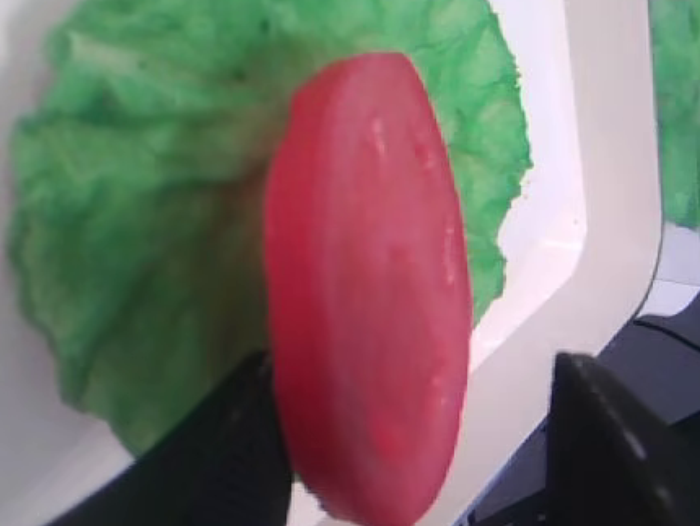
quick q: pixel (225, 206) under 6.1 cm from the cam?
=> no
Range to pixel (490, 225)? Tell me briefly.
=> 19.2 cm, roughly.
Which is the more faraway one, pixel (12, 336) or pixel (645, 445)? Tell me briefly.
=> Pixel (12, 336) is more distant.
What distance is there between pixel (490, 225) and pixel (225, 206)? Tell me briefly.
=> It comes to 7.8 cm.
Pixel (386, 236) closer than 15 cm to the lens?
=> yes
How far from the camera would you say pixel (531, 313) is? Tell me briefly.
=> The depth is 25.8 cm.
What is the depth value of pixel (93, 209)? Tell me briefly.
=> The camera is 12.1 cm from pixel (93, 209).
